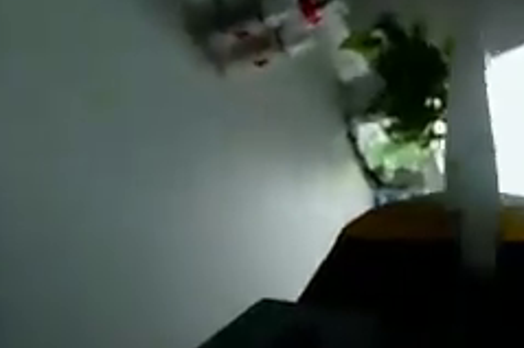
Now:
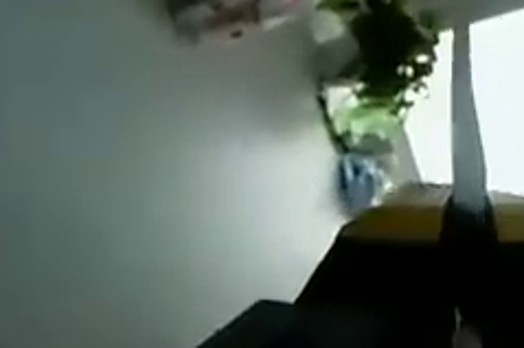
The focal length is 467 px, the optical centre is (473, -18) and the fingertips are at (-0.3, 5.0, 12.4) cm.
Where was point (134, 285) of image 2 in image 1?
[163, 301]
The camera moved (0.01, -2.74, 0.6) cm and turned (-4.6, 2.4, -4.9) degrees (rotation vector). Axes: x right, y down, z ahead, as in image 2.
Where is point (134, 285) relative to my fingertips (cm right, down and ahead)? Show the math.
Same point in image 1: (163, 301)
Lens distortion: too large to triangulate
Depth by eye ≈ 19.0 cm
Right of the camera ≈ -21.8 cm
Down from the camera ≈ 19.5 cm
From the fingertips = (right, down, depth) - fingertips = (-21.8, 19.5, 19.0) - (-0.3, 5.0, 12.4) = (-21.5, 14.5, 6.6) cm
Would closing now pinch that exact spot? no
